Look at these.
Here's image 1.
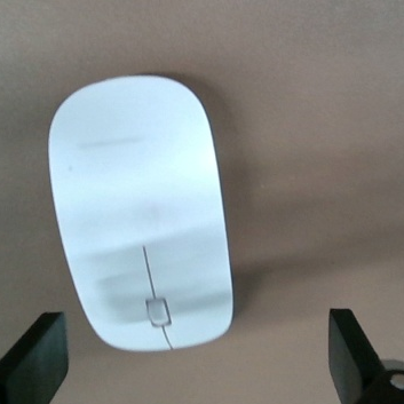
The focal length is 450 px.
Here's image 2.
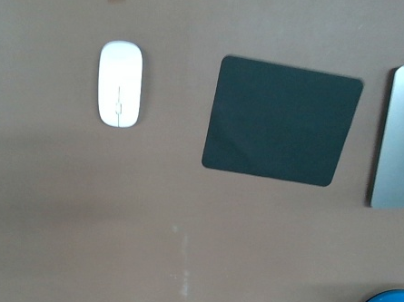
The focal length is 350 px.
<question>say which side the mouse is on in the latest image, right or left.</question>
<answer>left</answer>
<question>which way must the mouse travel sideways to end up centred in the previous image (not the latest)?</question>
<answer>right</answer>
